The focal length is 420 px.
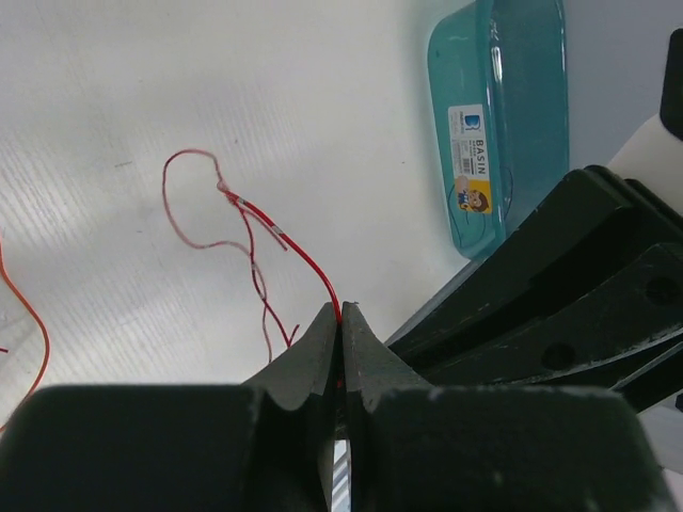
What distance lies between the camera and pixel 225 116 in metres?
0.31

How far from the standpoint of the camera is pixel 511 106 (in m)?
0.61

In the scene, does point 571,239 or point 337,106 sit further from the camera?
point 337,106

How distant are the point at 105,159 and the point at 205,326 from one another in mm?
135

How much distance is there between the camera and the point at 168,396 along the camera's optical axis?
3.3 cm

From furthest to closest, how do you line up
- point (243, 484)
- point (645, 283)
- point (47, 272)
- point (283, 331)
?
point (283, 331) → point (47, 272) → point (645, 283) → point (243, 484)

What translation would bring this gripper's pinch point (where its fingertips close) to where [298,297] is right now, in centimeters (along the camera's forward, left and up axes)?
(23.0, 2.7, -1.1)

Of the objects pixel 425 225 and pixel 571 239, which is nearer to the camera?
pixel 571 239

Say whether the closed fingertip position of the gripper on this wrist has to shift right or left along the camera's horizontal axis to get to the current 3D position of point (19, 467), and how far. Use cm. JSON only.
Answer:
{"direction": "left", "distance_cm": 2.0}

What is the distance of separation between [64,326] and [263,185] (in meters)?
0.17

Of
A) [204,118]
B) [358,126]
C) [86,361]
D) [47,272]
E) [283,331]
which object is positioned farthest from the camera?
[358,126]

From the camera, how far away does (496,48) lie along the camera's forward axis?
56.6 cm

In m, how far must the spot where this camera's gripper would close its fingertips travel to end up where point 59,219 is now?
0.19

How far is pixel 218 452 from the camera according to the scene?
3.0 cm

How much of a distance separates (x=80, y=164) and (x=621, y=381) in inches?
11.17

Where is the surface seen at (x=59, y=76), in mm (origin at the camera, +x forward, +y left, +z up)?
(232, 152, 108)

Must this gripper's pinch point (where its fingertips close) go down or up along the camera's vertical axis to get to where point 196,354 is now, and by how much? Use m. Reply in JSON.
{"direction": "down", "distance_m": 0.050}

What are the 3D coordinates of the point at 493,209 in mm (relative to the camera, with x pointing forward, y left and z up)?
(473, -190, 66)

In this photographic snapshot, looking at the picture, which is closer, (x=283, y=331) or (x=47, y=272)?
(x=47, y=272)

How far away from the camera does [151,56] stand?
0.861 ft

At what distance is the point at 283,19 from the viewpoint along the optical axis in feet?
1.06

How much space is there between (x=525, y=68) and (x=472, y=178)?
24.0 centimetres

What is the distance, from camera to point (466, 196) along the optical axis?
497mm

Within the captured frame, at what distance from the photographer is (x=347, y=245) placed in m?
0.41

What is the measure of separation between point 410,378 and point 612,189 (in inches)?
4.00

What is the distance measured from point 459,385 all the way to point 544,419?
12.4 centimetres

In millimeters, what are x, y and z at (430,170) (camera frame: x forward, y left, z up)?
(503, -123, 118)
